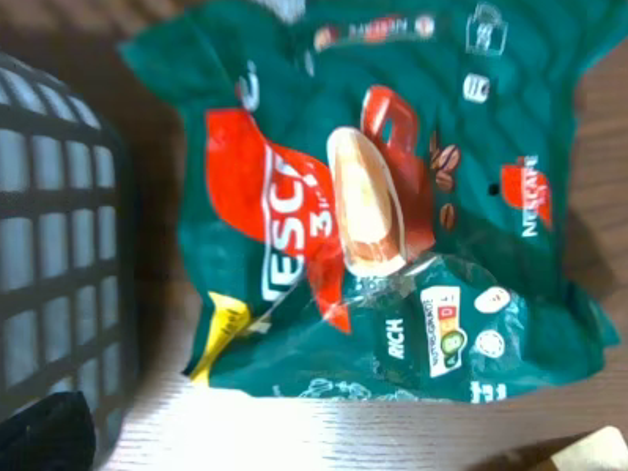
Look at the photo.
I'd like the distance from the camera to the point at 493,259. About 22.2 cm from the camera.
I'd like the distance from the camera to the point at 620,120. About 26.2 cm from the camera.
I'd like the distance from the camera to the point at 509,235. About 22.9 cm from the camera.
